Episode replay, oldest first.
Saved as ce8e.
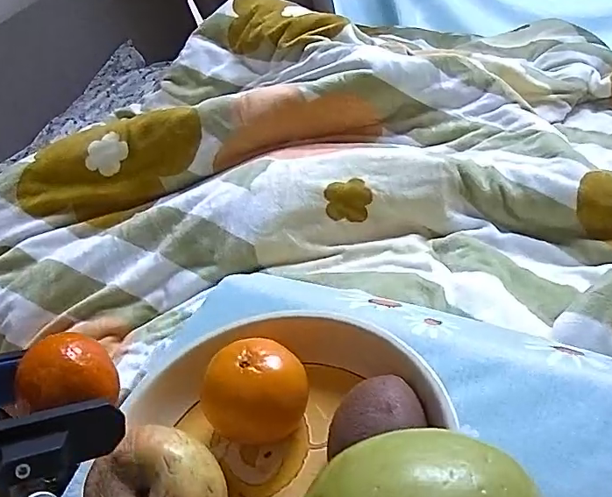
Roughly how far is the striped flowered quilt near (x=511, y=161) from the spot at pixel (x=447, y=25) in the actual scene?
88.9 cm
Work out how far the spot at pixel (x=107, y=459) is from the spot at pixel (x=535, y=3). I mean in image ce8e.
142.6 cm
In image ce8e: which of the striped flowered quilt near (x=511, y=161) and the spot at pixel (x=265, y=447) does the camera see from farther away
the striped flowered quilt near (x=511, y=161)
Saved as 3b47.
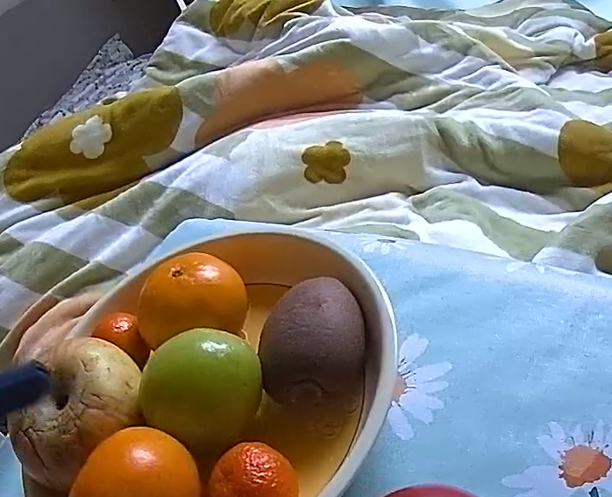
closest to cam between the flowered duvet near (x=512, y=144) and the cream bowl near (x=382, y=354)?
the cream bowl
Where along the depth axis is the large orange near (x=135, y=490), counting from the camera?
17.6 cm
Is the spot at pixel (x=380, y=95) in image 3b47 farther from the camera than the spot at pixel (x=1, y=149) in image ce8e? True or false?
false
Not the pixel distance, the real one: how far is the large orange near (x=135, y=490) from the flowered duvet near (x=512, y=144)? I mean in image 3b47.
59.7 cm
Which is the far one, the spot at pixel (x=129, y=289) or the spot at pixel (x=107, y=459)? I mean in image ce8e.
the spot at pixel (x=129, y=289)
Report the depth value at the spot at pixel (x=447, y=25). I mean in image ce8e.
141.0 cm
